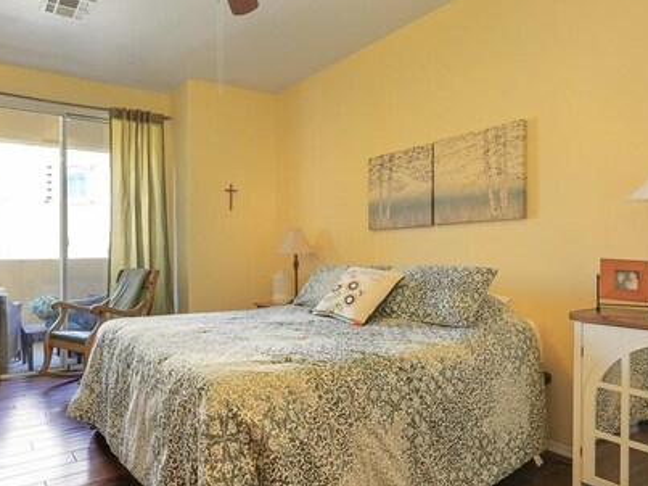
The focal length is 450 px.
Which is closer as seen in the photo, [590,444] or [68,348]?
[590,444]

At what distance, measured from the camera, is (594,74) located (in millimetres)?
2451

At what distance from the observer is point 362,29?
3.31m

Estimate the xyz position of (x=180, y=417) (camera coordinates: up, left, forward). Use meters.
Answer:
(-0.57, 0.47, 1.40)

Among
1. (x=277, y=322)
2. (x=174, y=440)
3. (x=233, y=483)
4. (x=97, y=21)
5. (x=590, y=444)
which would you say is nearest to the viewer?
(x=233, y=483)

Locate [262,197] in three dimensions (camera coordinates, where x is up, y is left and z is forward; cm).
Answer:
(44, 63, 446)

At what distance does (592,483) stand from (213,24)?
3.29 metres

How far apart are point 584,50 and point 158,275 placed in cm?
315

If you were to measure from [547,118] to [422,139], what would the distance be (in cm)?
76

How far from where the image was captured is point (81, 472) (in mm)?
1956

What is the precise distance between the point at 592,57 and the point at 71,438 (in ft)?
11.0

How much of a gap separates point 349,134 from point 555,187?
162 centimetres

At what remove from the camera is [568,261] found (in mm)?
2512

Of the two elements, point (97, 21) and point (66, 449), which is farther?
point (97, 21)

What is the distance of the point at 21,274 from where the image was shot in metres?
3.61

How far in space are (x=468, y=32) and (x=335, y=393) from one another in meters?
2.41

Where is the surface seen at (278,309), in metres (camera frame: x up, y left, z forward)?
(-0.45, 0.32, 3.00)

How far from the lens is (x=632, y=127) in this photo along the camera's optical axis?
2330 millimetres

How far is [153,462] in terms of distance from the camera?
1.55 m

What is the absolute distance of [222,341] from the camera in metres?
1.88

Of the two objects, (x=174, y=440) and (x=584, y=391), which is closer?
(x=174, y=440)

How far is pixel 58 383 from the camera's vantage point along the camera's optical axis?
3.28 meters

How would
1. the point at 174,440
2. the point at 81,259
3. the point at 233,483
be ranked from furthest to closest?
the point at 81,259
the point at 174,440
the point at 233,483
